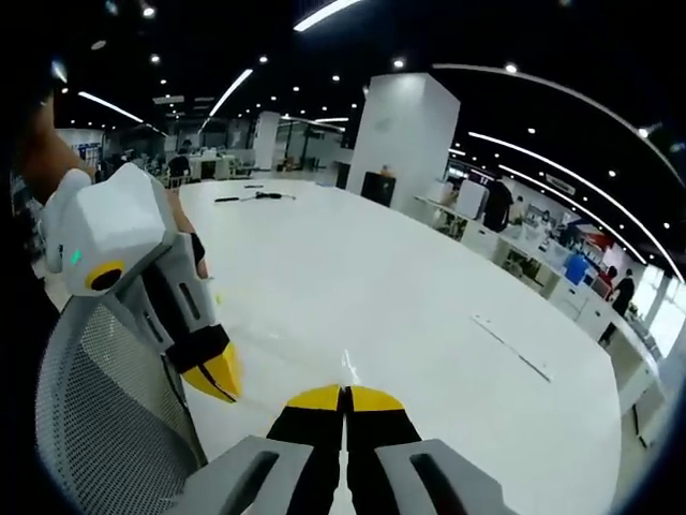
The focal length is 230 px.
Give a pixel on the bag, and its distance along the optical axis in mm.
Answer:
(348, 367), 309 mm

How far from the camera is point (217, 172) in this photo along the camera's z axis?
3508mm

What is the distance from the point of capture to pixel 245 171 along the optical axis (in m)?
4.144

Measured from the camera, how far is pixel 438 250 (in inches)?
35.06

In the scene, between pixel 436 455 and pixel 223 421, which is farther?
pixel 223 421

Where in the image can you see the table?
(407, 268)

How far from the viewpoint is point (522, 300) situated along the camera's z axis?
2.169 ft

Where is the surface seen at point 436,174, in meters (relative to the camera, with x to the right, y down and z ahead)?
(1.108, -1.172, 2.369)

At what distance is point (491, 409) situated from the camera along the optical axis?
261 millimetres

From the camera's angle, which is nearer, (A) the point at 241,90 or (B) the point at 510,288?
(B) the point at 510,288

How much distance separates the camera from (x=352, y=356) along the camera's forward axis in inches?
12.91

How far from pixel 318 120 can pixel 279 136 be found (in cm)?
104.2

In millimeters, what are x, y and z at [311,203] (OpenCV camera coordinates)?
(-161, -342, 1079)

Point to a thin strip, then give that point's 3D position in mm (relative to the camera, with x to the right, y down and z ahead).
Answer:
[509,349], at (386, 179, 404)

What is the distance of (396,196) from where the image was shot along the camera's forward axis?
236.3cm

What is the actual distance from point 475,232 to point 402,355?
6.391 feet

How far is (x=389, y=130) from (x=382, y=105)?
13.01 inches

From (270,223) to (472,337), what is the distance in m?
0.682

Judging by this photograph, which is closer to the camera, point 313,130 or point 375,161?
point 375,161

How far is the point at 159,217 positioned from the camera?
0.307 feet
